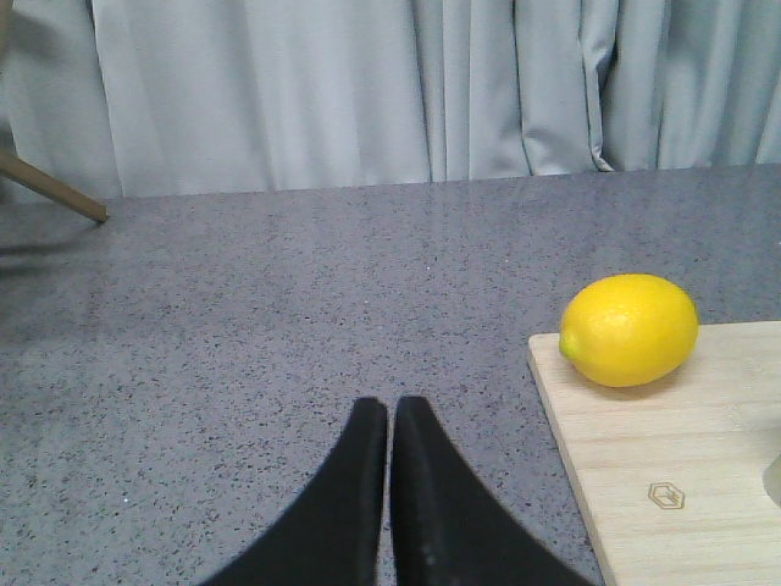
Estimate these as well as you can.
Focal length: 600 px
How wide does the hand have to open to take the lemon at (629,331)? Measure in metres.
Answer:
0.079 metres.
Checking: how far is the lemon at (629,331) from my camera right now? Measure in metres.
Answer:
0.341 metres.
